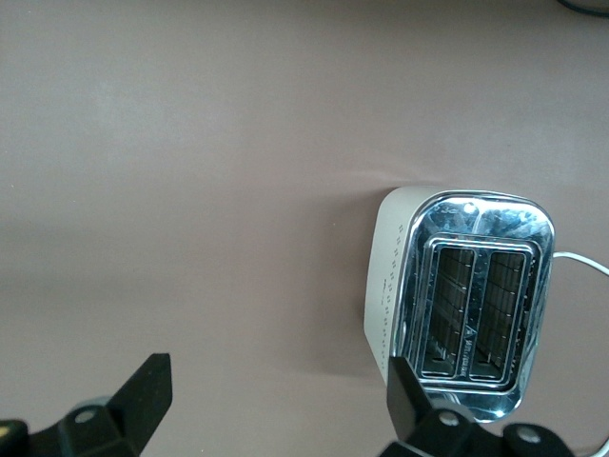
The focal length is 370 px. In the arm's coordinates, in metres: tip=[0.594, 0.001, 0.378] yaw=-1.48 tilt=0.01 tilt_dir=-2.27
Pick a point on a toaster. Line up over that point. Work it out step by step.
Toaster: at (390, 285)
Spot straight below the gripper: (294, 238)
Gap right in the picture ≈ 0.106 m
Gap up in the picture ≈ -0.033 m
Picture right, in the arm's axes = (cos(yaw), sin(yaw)) = (cos(-1.48), sin(-1.48)) = (0.091, -0.996)
Picture up, in the arm's axes = (-sin(yaw), cos(yaw)) = (0.996, 0.091)
Move = gap right × picture right + gap up × picture up = 0.106 × (0.091, -0.996) + (-0.033) × (0.996, 0.091) = (-0.023, -0.109) m
New position = tip + move = (0.594, 0.001) + (-0.023, -0.109) = (0.571, -0.108) m
Distance to move = √((-0.023)² + (-0.109)²) = 0.111 m
Lined up before the move (within 0.02 m)? 0.111 ≥ 0.02, so no
